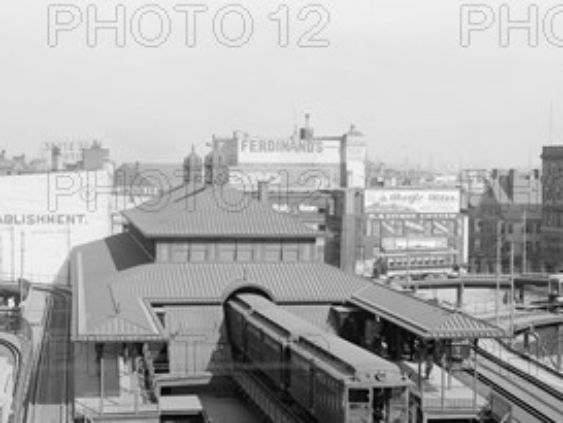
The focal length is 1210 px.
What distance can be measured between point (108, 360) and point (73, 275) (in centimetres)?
1724

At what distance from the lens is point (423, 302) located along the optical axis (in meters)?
40.0

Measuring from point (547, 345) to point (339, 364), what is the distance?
42.9 m

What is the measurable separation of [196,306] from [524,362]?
18.6 meters

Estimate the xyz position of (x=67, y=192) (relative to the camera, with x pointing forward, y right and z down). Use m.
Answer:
(72.93, -12.94, -1.11)

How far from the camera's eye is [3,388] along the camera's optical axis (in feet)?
115

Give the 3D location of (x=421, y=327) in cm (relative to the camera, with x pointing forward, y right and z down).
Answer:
(3585, 415, 343)

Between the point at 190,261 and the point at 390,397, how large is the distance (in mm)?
17820

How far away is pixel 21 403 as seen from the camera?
136 ft

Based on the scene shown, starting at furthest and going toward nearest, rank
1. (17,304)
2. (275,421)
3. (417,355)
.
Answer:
(17,304) → (417,355) → (275,421)

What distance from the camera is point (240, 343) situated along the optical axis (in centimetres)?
3875

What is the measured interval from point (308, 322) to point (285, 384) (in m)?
4.45

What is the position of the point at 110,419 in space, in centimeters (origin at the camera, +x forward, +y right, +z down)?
(3433, -491, 597)

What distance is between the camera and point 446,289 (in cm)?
7602

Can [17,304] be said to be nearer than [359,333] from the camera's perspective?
No

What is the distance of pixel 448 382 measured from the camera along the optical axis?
3986 cm

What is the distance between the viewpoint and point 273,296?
4112 cm

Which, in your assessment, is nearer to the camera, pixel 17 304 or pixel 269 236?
pixel 269 236

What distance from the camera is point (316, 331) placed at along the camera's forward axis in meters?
34.2

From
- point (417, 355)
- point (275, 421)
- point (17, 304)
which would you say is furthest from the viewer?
point (17, 304)

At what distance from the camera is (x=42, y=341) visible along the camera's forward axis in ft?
187

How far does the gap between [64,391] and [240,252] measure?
835cm

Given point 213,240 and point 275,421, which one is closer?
point 275,421
